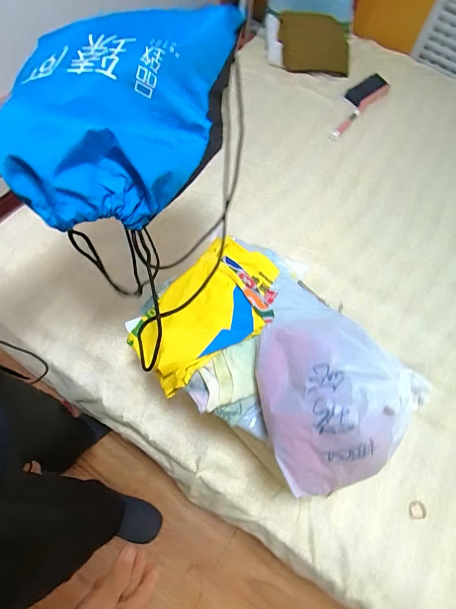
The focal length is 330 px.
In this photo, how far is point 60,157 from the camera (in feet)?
1.251

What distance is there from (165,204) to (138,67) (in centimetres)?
15.2

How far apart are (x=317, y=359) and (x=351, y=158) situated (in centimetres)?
94.1

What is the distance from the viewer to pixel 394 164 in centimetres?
109.2

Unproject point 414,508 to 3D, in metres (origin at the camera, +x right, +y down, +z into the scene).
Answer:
(0.397, 0.433, 0.654)

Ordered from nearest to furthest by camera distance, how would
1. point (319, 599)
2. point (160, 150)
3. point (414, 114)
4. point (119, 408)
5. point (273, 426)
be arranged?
point (160, 150), point (273, 426), point (119, 408), point (319, 599), point (414, 114)

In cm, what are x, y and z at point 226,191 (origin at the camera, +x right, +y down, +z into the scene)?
(0.1, -20.0, 59.8)

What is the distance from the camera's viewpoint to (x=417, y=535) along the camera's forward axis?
630 mm

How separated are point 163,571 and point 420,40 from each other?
2132 mm

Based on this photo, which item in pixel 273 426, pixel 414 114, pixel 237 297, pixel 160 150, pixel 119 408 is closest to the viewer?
pixel 160 150

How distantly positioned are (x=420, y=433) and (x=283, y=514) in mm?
360

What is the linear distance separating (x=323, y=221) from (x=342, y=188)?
0.144 m

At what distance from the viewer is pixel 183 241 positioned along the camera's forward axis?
0.914 meters

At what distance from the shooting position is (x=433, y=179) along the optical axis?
1039 mm

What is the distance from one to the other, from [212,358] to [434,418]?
569 millimetres

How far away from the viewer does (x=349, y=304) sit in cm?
88.6

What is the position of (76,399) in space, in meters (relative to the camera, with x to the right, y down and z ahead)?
(-0.359, 0.228, 0.807)

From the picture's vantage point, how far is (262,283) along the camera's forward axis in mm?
616

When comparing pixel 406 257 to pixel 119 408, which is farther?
pixel 406 257

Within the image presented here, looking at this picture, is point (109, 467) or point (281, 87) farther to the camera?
point (281, 87)

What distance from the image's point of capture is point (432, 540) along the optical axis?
62.1 centimetres

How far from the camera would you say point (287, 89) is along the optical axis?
125.4 centimetres

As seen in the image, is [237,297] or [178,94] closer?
[178,94]
